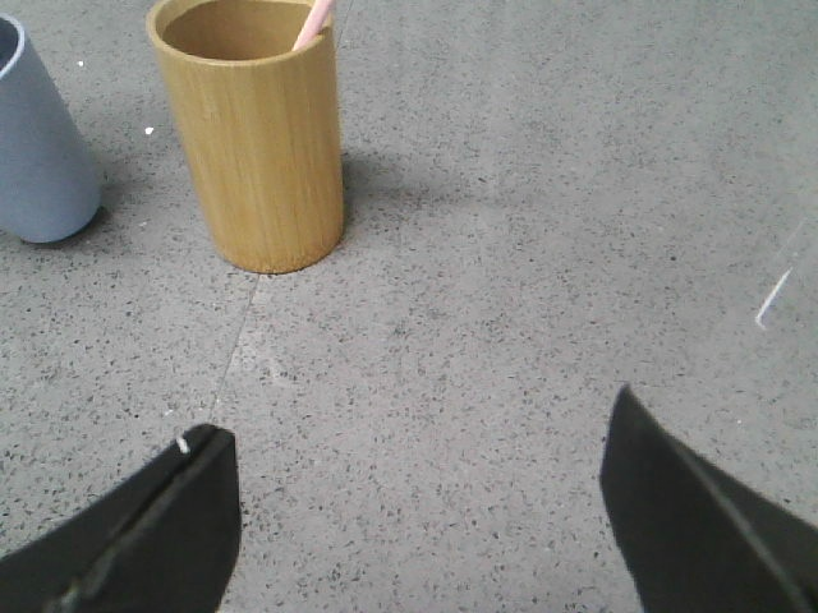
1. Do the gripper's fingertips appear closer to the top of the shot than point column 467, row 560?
Yes.
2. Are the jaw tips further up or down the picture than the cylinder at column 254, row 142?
Down.
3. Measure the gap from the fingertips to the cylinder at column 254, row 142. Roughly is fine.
8 in.
